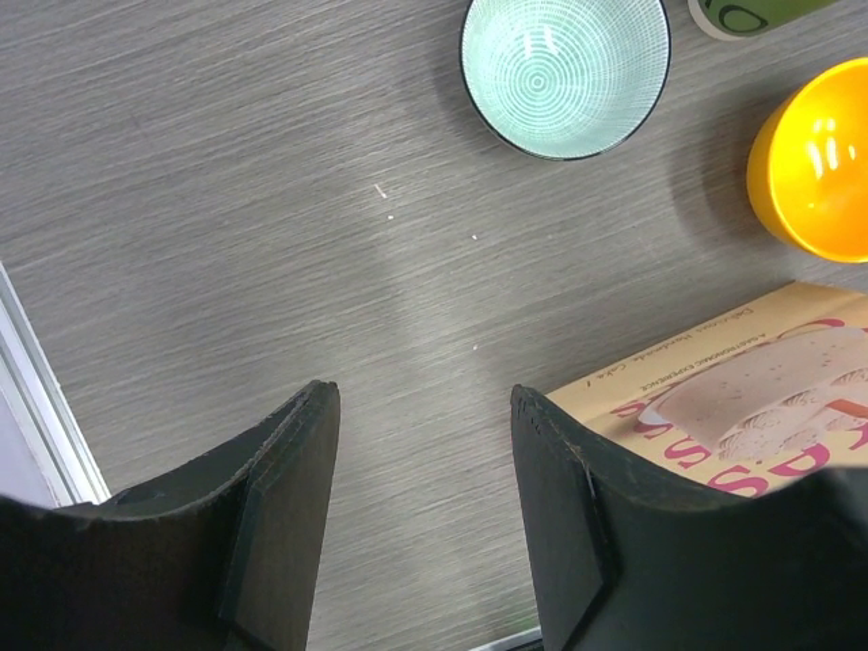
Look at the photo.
Question: the yellow bowl at x=809, y=155 less than 5.3 inches from the end effector fingertips
Answer yes or no.
Answer: No

Question: the teal bowl at x=564, y=75 less than 4.2 inches from the end effector fingertips
Answer yes or no.
Answer: No

